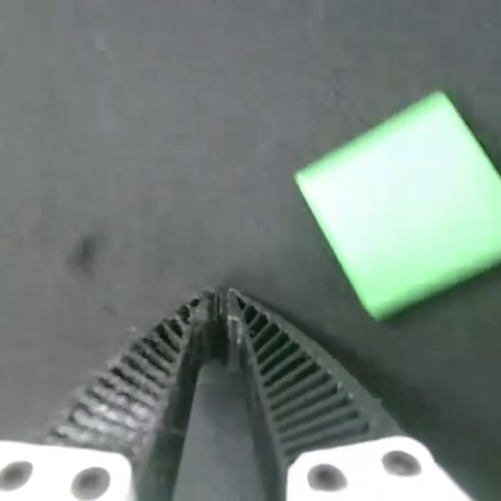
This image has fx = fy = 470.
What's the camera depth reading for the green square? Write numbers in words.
Twelve centimetres.
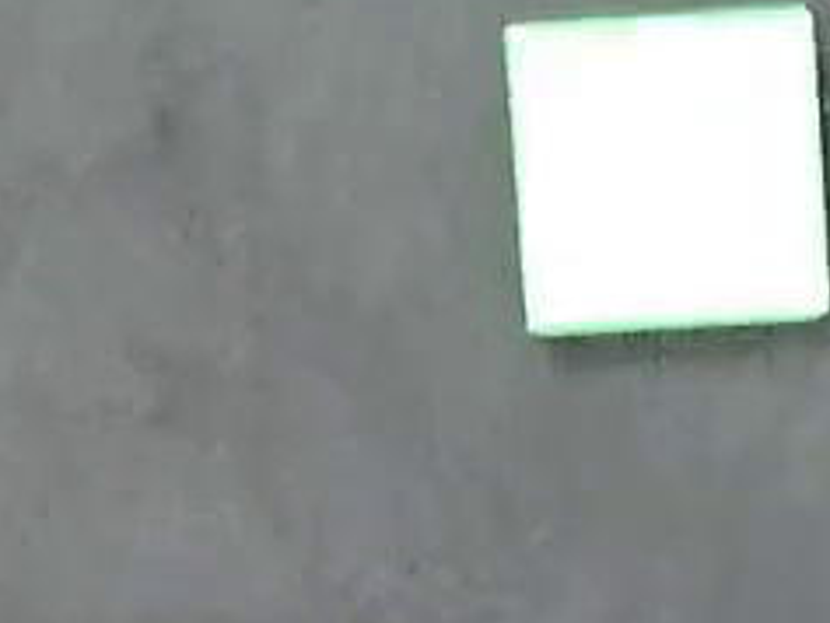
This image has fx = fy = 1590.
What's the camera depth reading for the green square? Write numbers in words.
Twenty centimetres.
